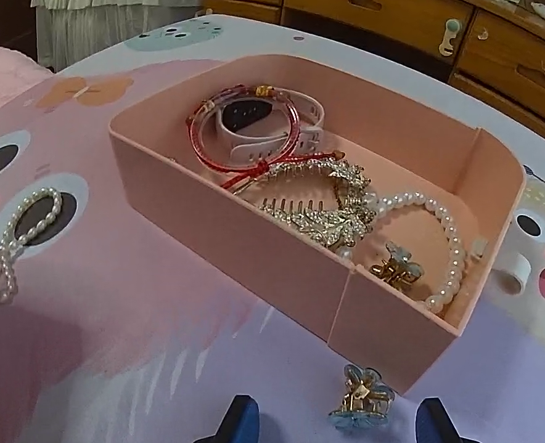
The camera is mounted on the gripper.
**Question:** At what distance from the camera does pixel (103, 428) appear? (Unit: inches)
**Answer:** Judging by eye, pixel (103, 428) is 4.4 inches from the camera.

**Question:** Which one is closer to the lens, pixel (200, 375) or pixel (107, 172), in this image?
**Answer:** Of pixel (200, 375) and pixel (107, 172), nearest the camera position is pixel (200, 375).

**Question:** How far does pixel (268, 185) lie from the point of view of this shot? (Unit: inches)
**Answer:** From where the picture was taken, pixel (268, 185) is about 7.6 inches away.

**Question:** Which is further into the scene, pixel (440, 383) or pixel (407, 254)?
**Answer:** Looking at pixel (440, 383) and pixel (407, 254), the one further back is pixel (407, 254).

